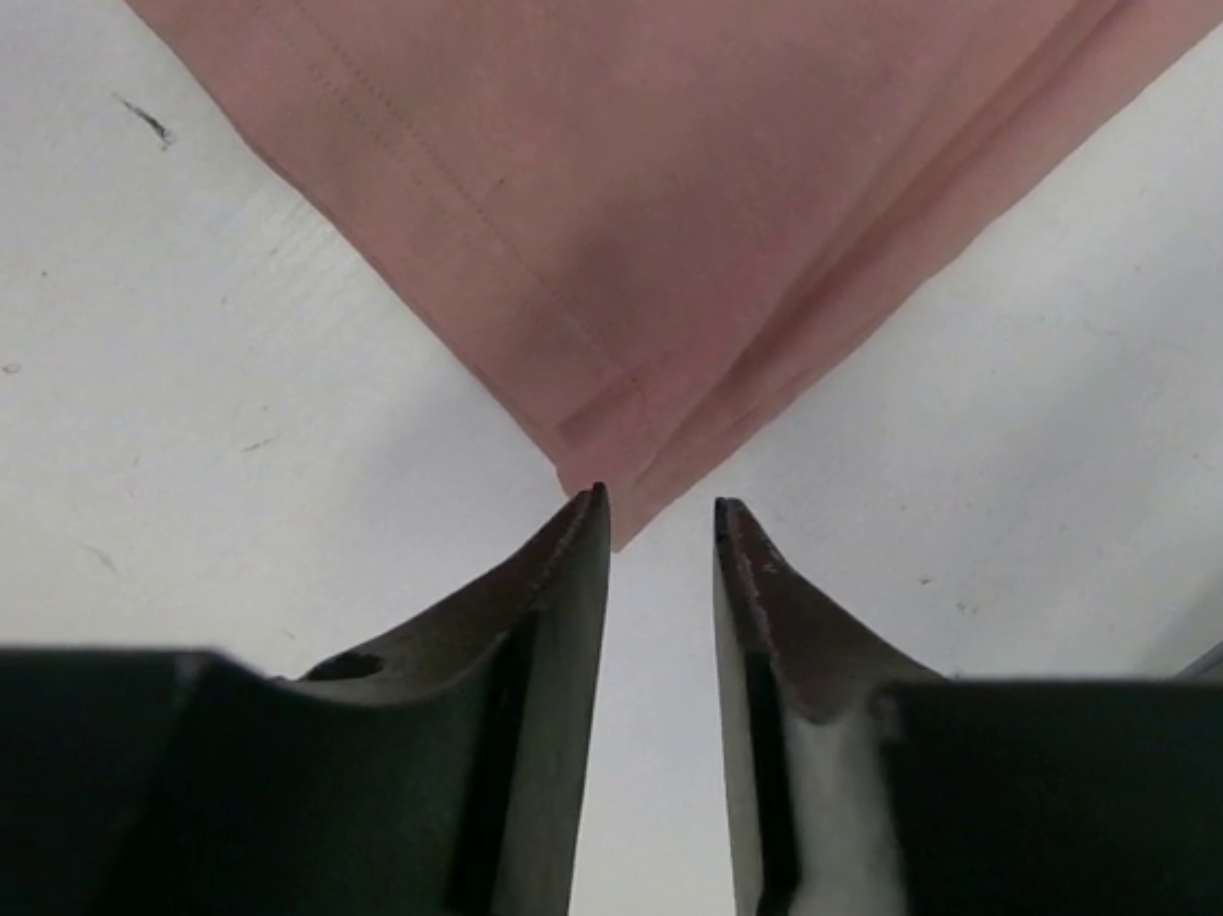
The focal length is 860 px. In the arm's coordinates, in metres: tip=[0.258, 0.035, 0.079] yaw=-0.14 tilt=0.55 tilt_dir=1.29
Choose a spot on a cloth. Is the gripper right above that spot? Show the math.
Cloth: at (657, 136)
Where the gripper would land: (650, 395)
Error right in the picture ≈ 0.002 m
Error up in the picture ≈ 0.062 m
Picture right, in the arm's axes = (cos(yaw), sin(yaw)) = (cos(-0.14), sin(-0.14)) = (0.990, -0.140)
Picture up, in the arm's axes = (-sin(yaw), cos(yaw)) = (0.140, 0.990)
Move = error right × picture right + error up × picture up = 0.002 × (0.990, -0.140) + 0.062 × (0.140, 0.990) = (0.011, 0.061) m
New position = tip + move = (0.258, 0.035) + (0.011, 0.061) = (0.269, 0.096) m
Distance to move = √(0.011² + 0.061²) = 0.062 m
Lined up (within 0.02 m)? 0.062 ≥ 0.02, so no
